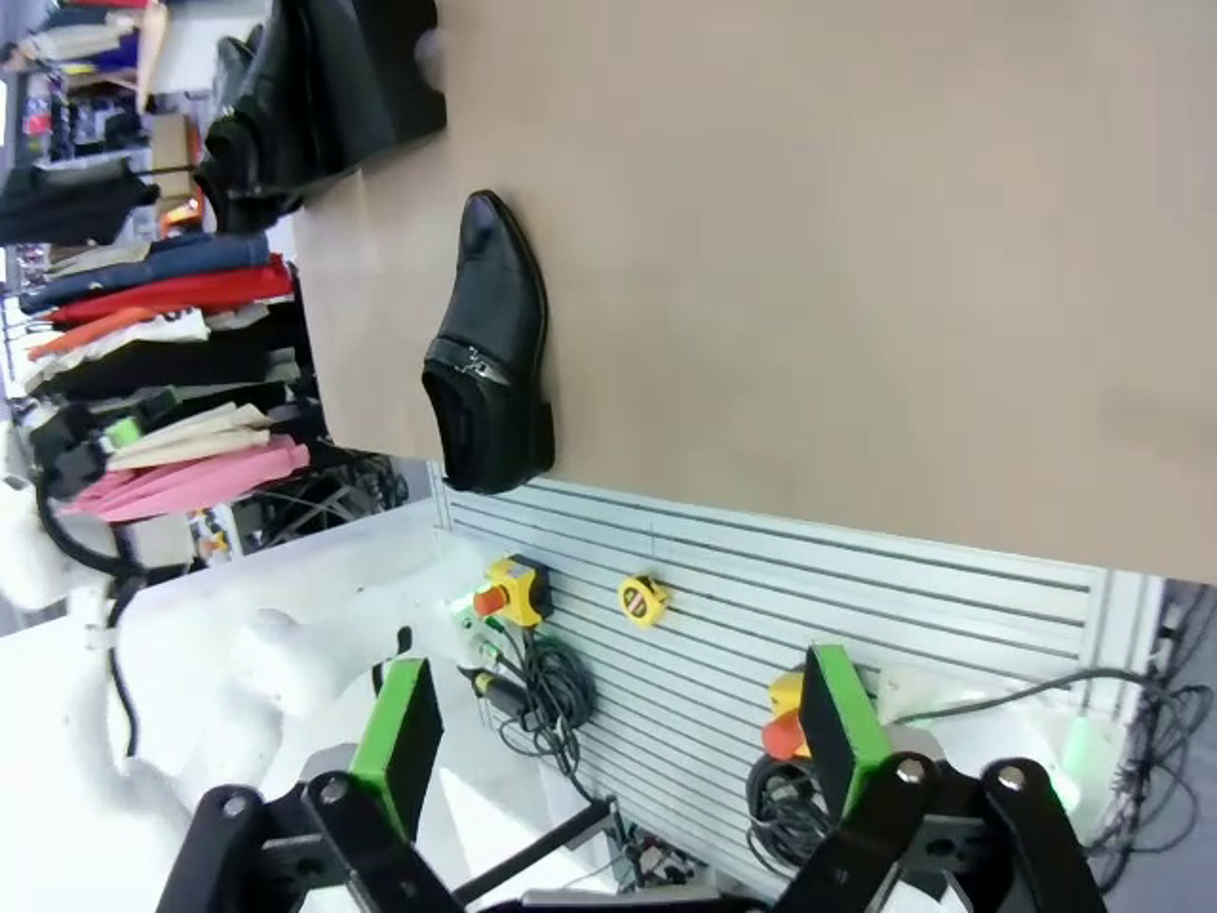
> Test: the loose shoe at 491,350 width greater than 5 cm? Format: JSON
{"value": true}
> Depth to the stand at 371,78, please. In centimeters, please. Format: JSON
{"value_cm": 58.1}
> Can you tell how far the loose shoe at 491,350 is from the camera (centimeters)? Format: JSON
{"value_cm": 58.3}
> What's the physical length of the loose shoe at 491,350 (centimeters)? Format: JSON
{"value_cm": 27.8}
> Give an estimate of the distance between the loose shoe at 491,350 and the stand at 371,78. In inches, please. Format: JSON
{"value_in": 12.5}
